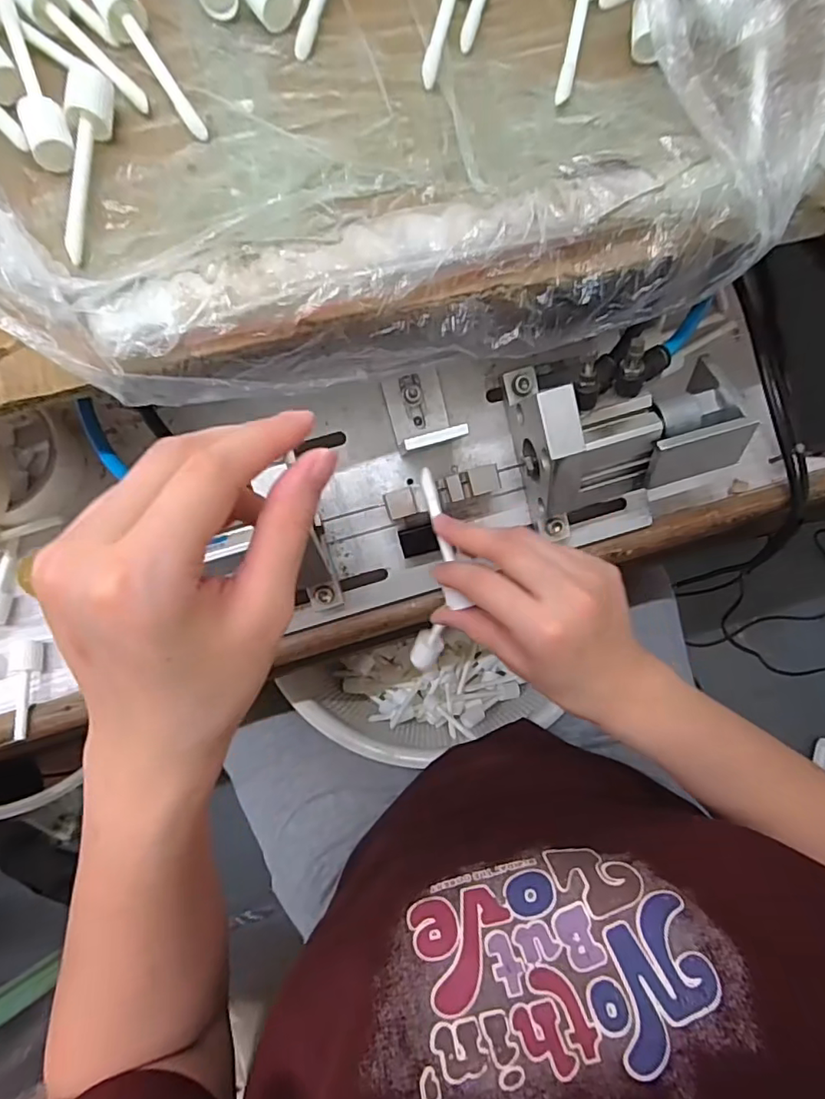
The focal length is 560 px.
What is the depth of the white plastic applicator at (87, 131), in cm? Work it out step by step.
Opposite edges: (79, 62), (77, 267)
Actual span ≈ 9.3 cm
Span in the image = sqrt((79 - 77)^2 + (267 - 62)^2) = 205 px
Distance = focal length * actual span / span in the image = 560 * 9.3 / 205 = 25.4 cm
